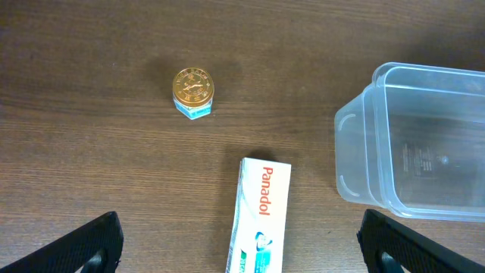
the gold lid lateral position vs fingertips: 4.9 cm left
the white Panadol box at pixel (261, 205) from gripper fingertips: 15.1 cm
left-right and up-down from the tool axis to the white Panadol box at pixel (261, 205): 1.8 cm right, then 9.4 cm down
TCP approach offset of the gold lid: 16.3 cm
